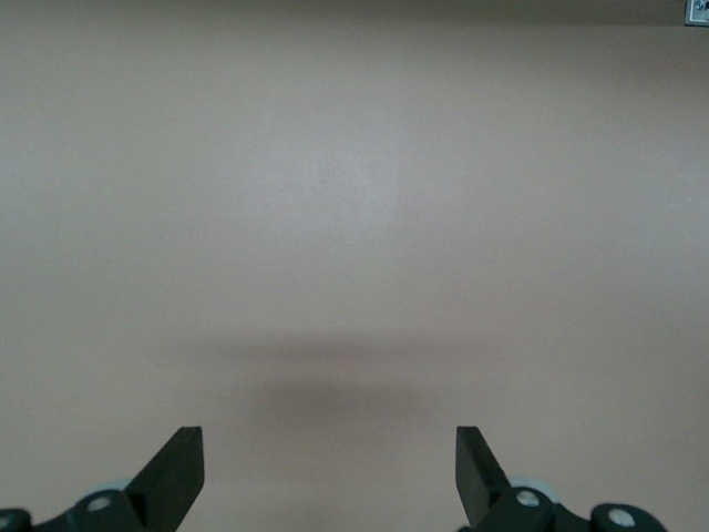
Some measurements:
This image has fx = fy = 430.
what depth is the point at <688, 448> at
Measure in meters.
0.606 m.

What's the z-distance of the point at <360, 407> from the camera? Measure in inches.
23.2 in.

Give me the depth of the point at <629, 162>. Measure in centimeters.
57.7 cm.

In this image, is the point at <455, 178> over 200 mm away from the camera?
Yep.

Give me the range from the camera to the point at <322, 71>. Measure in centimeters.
55.7 cm.

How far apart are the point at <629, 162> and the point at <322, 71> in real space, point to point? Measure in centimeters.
43.0 cm.

